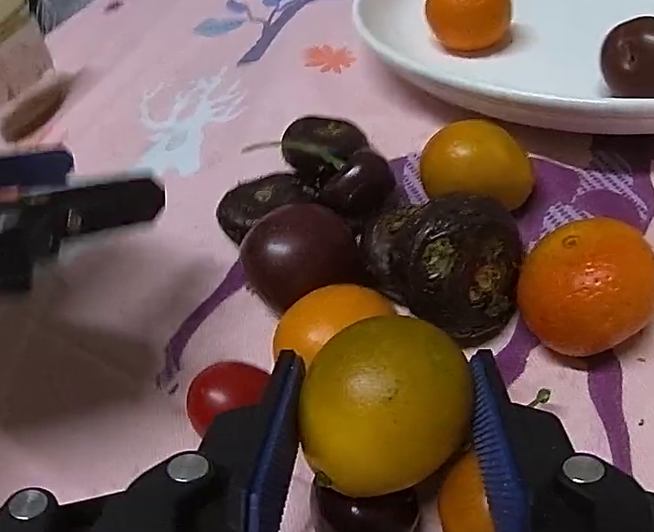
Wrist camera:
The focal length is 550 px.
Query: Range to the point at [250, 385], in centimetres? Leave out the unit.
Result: 14.7
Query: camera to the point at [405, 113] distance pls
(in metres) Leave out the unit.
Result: 0.247
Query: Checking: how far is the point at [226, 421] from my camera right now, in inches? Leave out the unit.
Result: 3.8
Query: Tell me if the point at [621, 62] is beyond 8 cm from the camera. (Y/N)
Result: Y.
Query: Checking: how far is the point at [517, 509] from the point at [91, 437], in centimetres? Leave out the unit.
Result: 15.6
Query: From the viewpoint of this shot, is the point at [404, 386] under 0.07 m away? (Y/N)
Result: N.
